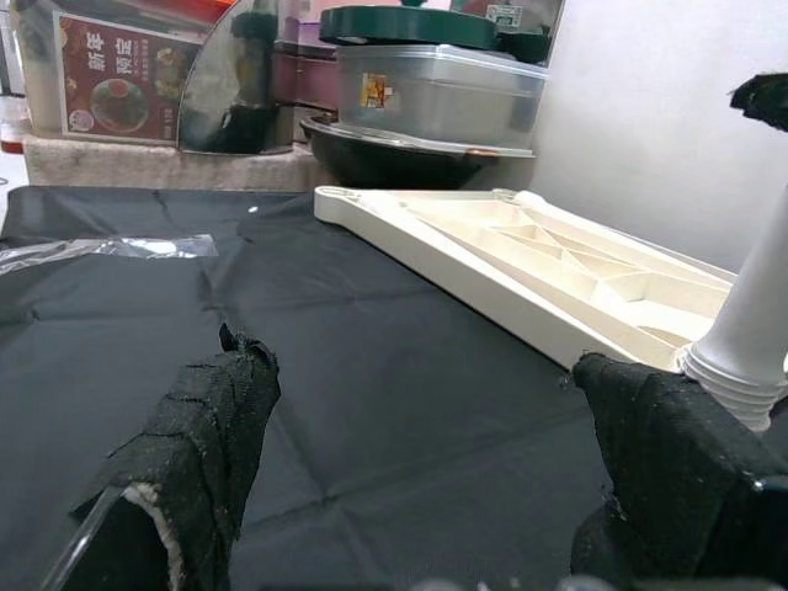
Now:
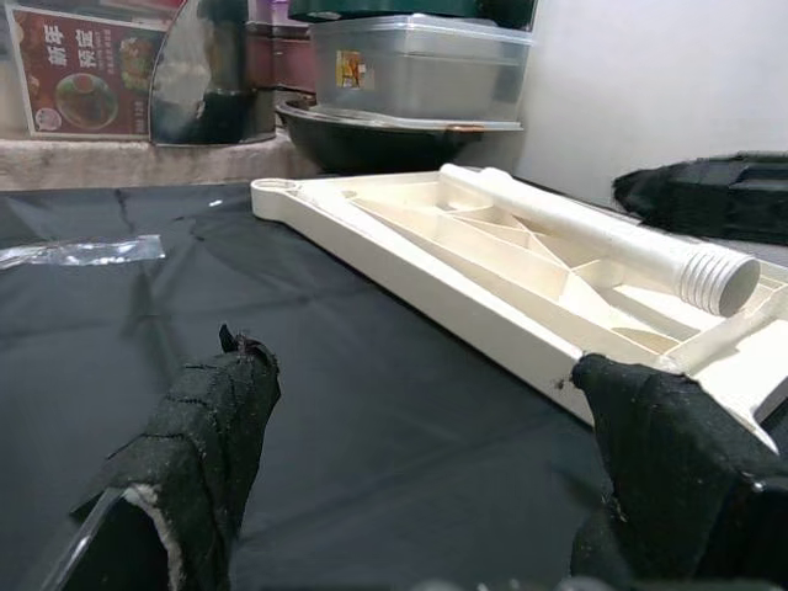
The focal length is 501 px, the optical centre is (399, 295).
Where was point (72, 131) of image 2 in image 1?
[102, 133]
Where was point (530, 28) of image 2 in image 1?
[546, 64]
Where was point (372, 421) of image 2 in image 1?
[431, 408]
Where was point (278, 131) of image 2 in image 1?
[296, 145]
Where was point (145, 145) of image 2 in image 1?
[172, 151]
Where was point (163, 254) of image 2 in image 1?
[216, 252]
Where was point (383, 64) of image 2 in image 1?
[409, 88]
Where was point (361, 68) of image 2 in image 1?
[387, 90]
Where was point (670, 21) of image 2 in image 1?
[677, 67]
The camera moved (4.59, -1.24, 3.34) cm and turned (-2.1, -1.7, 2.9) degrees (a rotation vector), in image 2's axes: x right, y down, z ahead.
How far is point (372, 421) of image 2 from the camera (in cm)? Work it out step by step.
Same point in image 1: (431, 408)
Lens distortion: small
Corrected for the turn = (431, 408) rotated by (2.1, 1.7, -2.9) degrees = (451, 387)
Parallax in x = 451 - 372 = 79 px
Pixels from centre = 451 - 399 = 52 px
Depth = (focal length × move right - pixels from centre × move ahead) / parallax = (501 × 4.59 - 52 × 3.34) / 79 = (2299.59 - 173.68) / 79 = 2125.91 / 79 = 26.9 cm
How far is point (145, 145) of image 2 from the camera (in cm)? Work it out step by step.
Same point in image 1: (172, 151)
Lens distortion: small
Corrected for the turn = (172, 151) rotated by (2.1, 1.7, -2.9) degrees = (180, 144)
Parallax in x = 180 - 145 = 35 px
Pixels from centre = 180 - 399 = -219 px
Depth = (focal length × move right - pixels from centre × move ahead) / parallax = (501 × 4.59 - (-219) × 3.34) / 35 = (2299.59 - (-731.46)) / 35 = 3031.05 / 35 = 86.6 cm
